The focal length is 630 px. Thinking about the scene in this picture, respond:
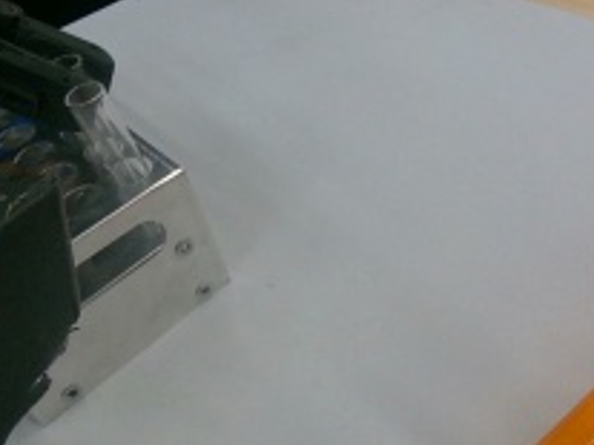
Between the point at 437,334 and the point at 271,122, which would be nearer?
the point at 437,334

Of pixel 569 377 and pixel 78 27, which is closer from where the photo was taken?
pixel 569 377

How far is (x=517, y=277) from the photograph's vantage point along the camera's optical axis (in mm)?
272

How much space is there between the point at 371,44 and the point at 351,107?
74 millimetres

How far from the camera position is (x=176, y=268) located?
27.9 centimetres

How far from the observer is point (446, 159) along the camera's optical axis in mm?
335

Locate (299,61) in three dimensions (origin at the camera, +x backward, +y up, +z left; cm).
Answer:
(-43.4, 11.3, -0.2)

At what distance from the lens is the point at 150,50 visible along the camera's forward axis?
0.48m

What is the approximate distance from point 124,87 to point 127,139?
0.21 m

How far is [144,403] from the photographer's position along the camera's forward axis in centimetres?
26.8

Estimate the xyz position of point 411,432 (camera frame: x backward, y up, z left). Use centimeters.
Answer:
(-23.5, -7.8, -4.3)

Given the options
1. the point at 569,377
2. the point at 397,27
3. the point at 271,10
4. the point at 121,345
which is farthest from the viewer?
the point at 271,10

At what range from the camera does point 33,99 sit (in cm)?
23.9

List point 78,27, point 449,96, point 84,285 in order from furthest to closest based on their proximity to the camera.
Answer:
point 78,27
point 449,96
point 84,285

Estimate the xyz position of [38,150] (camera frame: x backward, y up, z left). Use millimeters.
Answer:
(-283, 32, 114)

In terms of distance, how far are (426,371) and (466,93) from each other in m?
0.19

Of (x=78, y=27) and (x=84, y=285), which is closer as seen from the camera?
(x=84, y=285)

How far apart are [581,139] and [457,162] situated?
67 millimetres

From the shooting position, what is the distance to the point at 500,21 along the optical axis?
1.377 feet

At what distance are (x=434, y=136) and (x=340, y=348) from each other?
0.478ft

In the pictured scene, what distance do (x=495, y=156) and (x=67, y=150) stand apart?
212 millimetres

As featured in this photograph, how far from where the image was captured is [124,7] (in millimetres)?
548

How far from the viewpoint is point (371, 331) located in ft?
0.88
